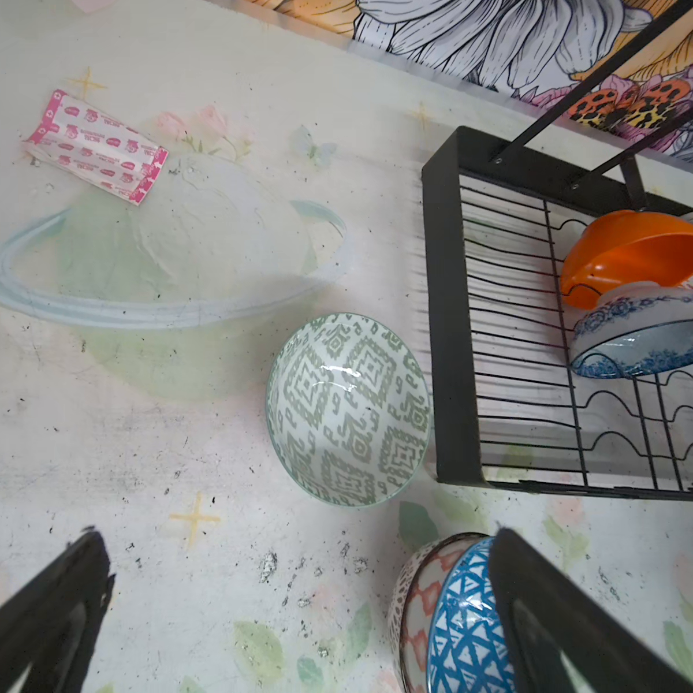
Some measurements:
The blue floral bowl at (644, 316) sits toward which compass direction, east or west, if this photo was taken with the camera level and looking south?
Options: east | west

west

Seen from the wrist camera, if the pink-and-white packet at (81, 140) were carried over to a box held by the gripper, which way would the pink-and-white packet at (81, 140) move, right or left?
Options: right | left

right

